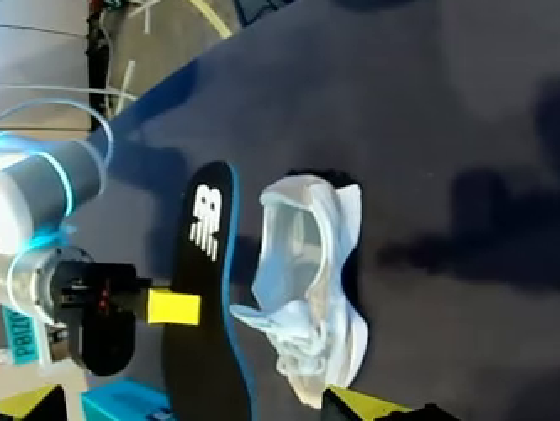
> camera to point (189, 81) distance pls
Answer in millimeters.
Roughly 595 mm from the viewpoint.
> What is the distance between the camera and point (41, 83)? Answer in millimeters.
It's 1903 mm away.
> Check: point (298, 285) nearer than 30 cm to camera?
Nope
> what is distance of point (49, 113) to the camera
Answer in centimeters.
Maybe 191.8 cm.
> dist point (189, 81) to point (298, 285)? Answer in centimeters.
approx 40.4 cm
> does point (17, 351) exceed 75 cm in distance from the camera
Yep
